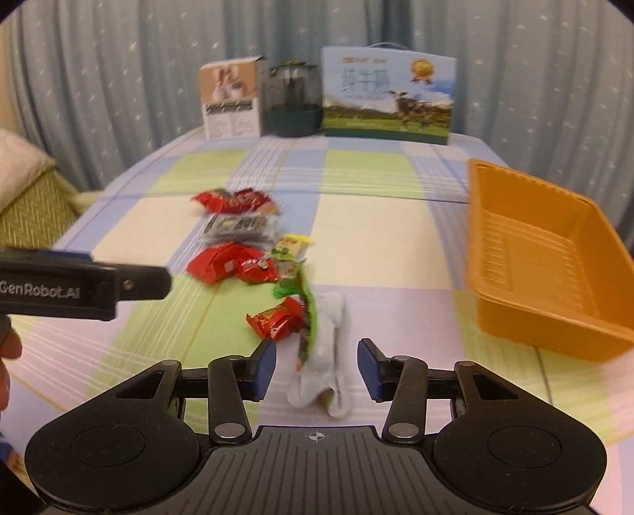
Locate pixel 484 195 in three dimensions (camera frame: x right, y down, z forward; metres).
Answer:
(0.227, -0.106, 0.345)

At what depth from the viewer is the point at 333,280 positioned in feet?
0.89

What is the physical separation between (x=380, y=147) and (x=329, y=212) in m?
0.27

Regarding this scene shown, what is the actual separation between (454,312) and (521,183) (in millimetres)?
232

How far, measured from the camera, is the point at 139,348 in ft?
0.70

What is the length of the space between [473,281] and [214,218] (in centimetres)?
26.8

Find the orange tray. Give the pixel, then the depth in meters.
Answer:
[546, 273], 0.266 meters

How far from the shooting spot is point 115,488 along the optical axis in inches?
1.28

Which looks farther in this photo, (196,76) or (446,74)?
(196,76)

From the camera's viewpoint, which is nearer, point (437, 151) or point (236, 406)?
point (236, 406)

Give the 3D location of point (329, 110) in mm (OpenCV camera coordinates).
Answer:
(25, -338, 547)

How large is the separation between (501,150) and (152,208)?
0.91 m

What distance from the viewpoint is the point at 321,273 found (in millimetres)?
278

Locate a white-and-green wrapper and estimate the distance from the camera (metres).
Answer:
(323, 349), 0.184 metres

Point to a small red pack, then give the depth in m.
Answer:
[277,321], 0.213 m

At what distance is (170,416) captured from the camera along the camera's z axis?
5.7 cm

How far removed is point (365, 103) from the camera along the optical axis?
528 millimetres

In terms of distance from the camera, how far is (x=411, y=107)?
1.703ft

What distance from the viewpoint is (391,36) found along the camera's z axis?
1.920ft

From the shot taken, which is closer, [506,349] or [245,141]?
[506,349]
